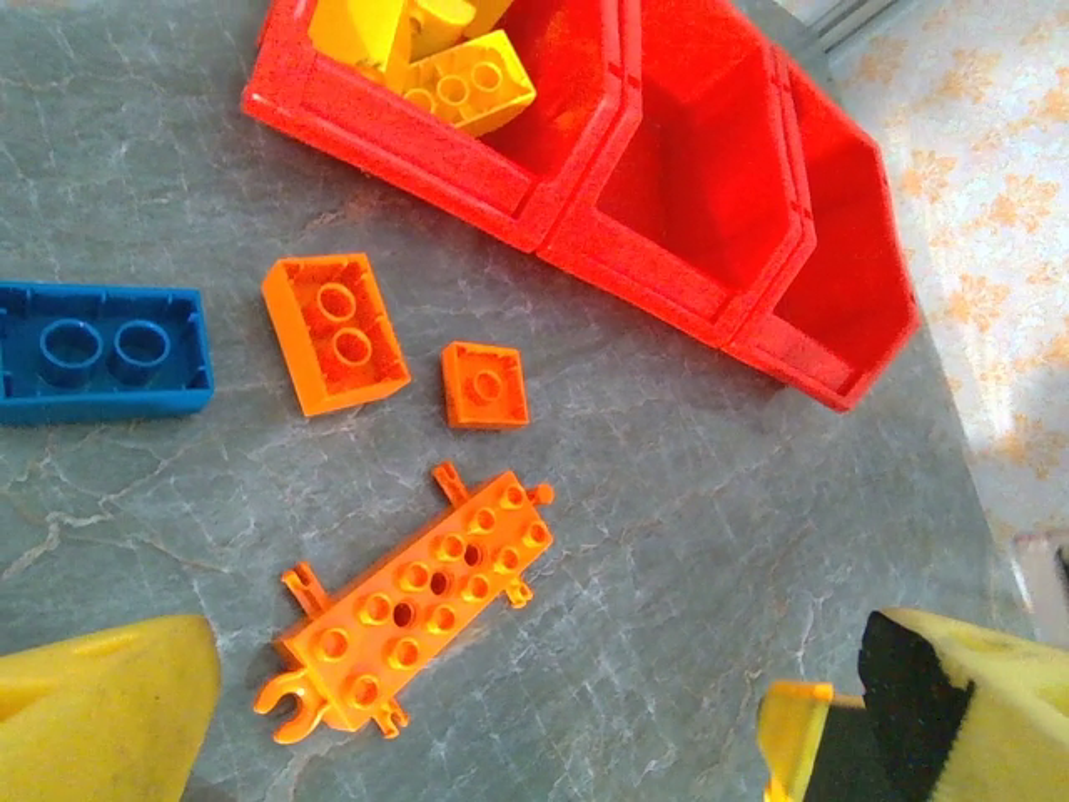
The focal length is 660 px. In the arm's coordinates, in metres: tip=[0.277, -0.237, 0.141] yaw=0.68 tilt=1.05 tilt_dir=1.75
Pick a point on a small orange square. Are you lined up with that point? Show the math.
Small orange square: pixel (486, 385)
Where the gripper would land if it went straight down: (249, 667)
Gap right in the image ≈ 0.071 m
Gap up in the image ≈ 0.106 m
Image right, in the arm's axes = (cos(yaw), sin(yaw)) = (cos(0.68), sin(0.68)) = (0.778, 0.629)
Image up, in the arm's axes = (-sin(yaw), cos(yaw)) = (-0.629, 0.778)
Move = gap right × image right + gap up × image up = 0.071 × (0.778, 0.629) + 0.106 × (-0.629, 0.778) = (-0.011, 0.127) m
Goal = tip + move = (0.277, -0.237) + (-0.011, 0.127) = (0.266, -0.110) m
Distance to move = √((-0.011)² + 0.127²) = 0.127 m
Lined up (within 0.02 m)? 0.127 ≥ 0.02, so no
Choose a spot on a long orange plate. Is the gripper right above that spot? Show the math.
Long orange plate: pixel (418, 605)
Where the gripper would land if it went straight down: (249, 667)
Gap right in the image ≈ 0.042 m
Gap up in the image ≈ 0.019 m
Image right, in the arm's axes = (cos(yaw), sin(yaw)) = (cos(0.68), sin(0.68)) = (0.778, 0.629)
Image up, in the arm's axes = (-sin(yaw), cos(yaw)) = (-0.629, 0.778)
Move = gap right × image right + gap up × image up = 0.042 × (0.778, 0.629) + 0.019 × (-0.629, 0.778) = (0.021, 0.041) m
Goal = tip + move = (0.277, -0.237) + (0.021, 0.041) = (0.298, -0.196) m
Distance to move = √(0.021² + 0.041²) = 0.046 m
Lined up (within 0.02 m)? 0.046 ≥ 0.02, so no
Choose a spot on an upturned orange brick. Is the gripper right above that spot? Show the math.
Upturned orange brick: pixel (334, 329)
Where the gripper would land if it went straight down: (249, 667)
Gap right in the image ≈ 0.004 m
Gap up in the image ≈ 0.104 m
Image right, in the arm's axes = (cos(yaw), sin(yaw)) = (cos(0.68), sin(0.68)) = (0.778, 0.629)
Image up, in the arm's axes = (-sin(yaw), cos(yaw)) = (-0.629, 0.778)
Move = gap right × image right + gap up × image up = 0.004 × (0.778, 0.629) + 0.104 × (-0.629, 0.778) = (-0.062, 0.083) m
Goal = tip + move = (0.277, -0.237) + (-0.062, 0.083) = (0.215, -0.154) m
Distance to move = √((-0.062)² + 0.083²) = 0.104 m
Lined up (within 0.02 m)? 0.104 ≥ 0.02, so no
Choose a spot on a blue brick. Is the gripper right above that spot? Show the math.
Blue brick: pixel (101, 348)
Where the gripper would land if it went straight down: (249, 667)
Gap right in the image ≈ -0.058 m
Gap up in the image ≈ 0.075 m
Image right, in the arm's axes = (cos(yaw), sin(yaw)) = (cos(0.68), sin(0.68)) = (0.778, 0.629)
Image up, in the arm's axes = (-sin(yaw), cos(yaw)) = (-0.629, 0.778)
Move = gap right × image right + gap up × image up = -0.058 × (0.778, 0.629) + 0.075 × (-0.629, 0.778) = (-0.092, 0.022) m
Goal = tip + move = (0.277, -0.237) + (-0.092, 0.022) = (0.185, -0.215) m
Distance to move = √((-0.092)² + 0.022²) = 0.095 m
Lined up (within 0.02 m)? 0.095 ≥ 0.02, so no
